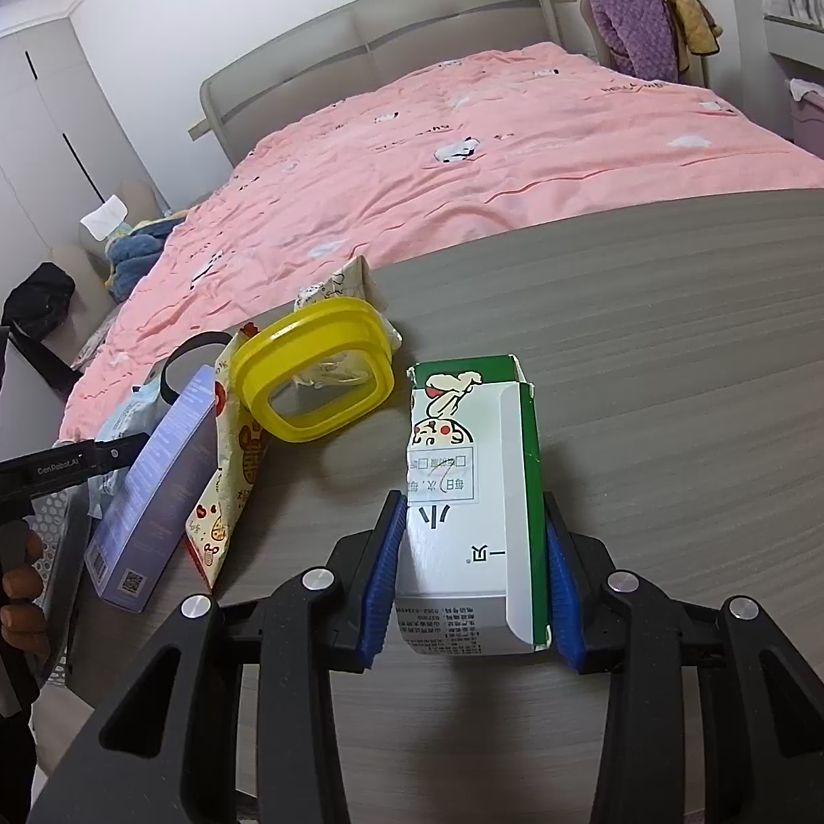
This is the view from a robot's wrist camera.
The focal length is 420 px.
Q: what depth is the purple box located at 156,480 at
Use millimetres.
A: 167 millimetres
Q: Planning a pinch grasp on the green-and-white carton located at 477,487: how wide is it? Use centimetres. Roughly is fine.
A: 4 centimetres
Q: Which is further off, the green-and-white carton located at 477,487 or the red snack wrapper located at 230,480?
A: The red snack wrapper
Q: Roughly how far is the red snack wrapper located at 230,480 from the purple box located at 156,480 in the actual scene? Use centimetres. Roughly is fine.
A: 6 centimetres
